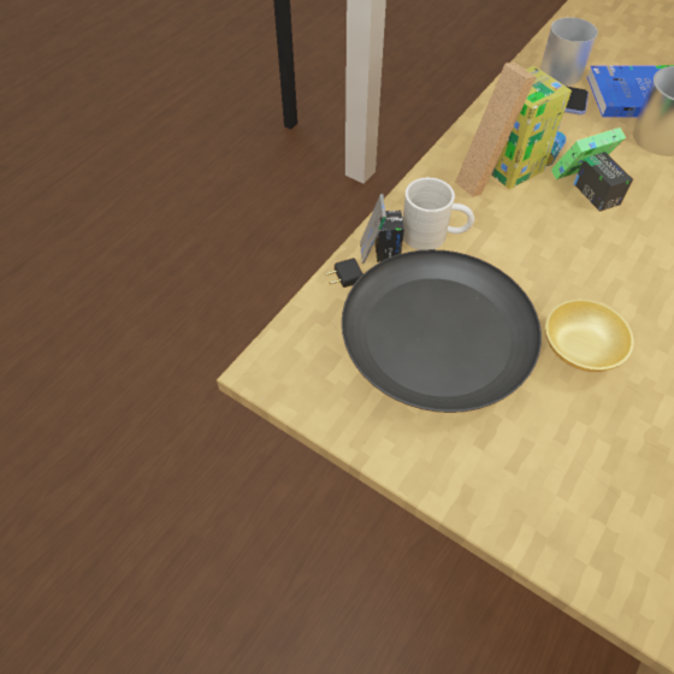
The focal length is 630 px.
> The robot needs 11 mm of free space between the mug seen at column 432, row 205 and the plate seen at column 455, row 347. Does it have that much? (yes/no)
yes
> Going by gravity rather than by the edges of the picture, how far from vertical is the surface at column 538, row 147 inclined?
about 0°
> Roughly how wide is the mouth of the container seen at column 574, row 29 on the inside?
about 84 mm
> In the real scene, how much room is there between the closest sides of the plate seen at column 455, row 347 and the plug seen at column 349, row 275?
about 8 mm
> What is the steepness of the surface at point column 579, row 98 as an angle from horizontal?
about 0°
